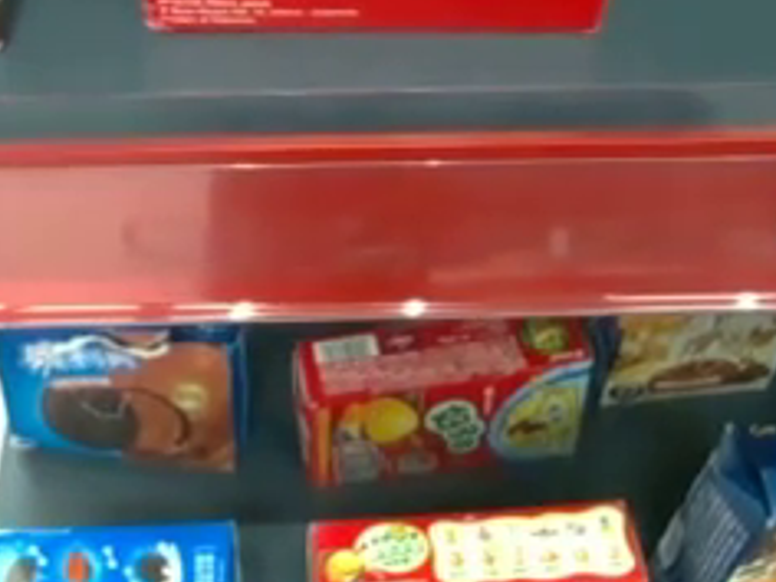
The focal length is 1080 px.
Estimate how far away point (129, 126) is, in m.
0.210
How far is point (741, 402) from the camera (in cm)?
57.5
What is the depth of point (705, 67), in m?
0.211
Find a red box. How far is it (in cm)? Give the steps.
Position in the image: (429, 399)
Edges: (301, 412), (588, 378)
Size in pixels = sqrt((588 - 301)^2 + (412 - 378)^2) = 289 px
True size ≈ 14.2 cm
Depth = focal length * true size / size in pixels = 1080 * 14.2 / 289 = 53.1 cm
